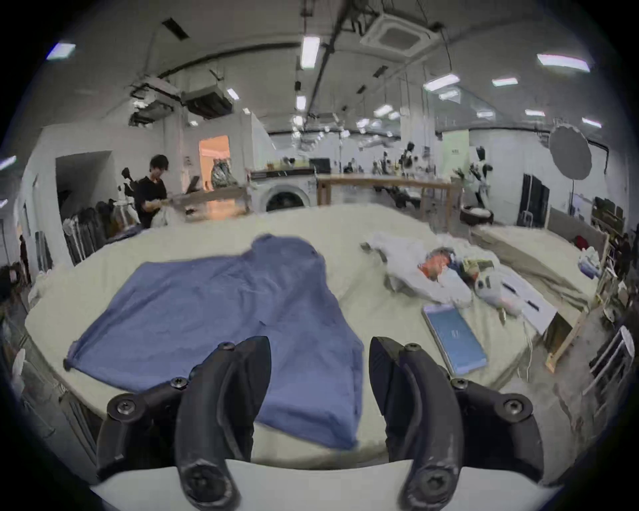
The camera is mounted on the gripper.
Which is further off, the spot at pixel (238, 261) or the spot at pixel (464, 342)?
[A] the spot at pixel (464, 342)
[B] the spot at pixel (238, 261)
Answer: [B]
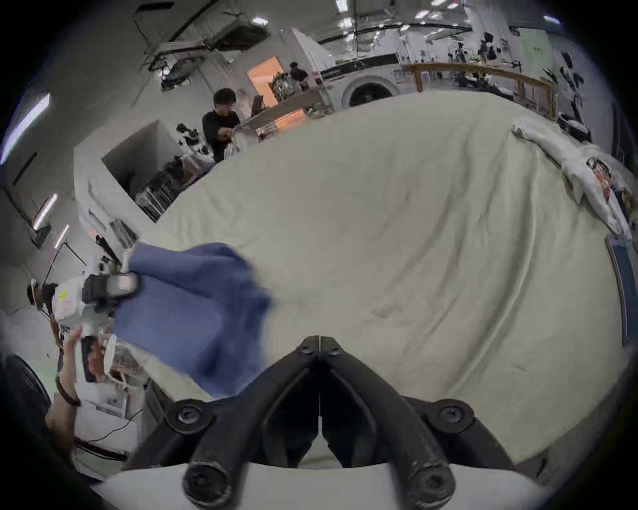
Which is further off, the spot at pixel (371, 135) or the spot at pixel (389, 101)?
[A] the spot at pixel (389, 101)
[B] the spot at pixel (371, 135)
Answer: [A]
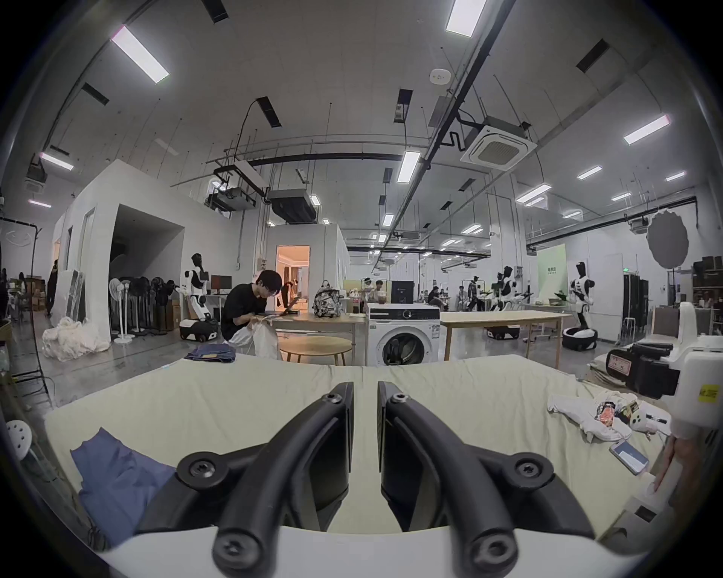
Which is further off, the spot at pixel (299, 111) or the spot at pixel (209, 207)?
[A] the spot at pixel (209, 207)
[B] the spot at pixel (299, 111)
Answer: [A]
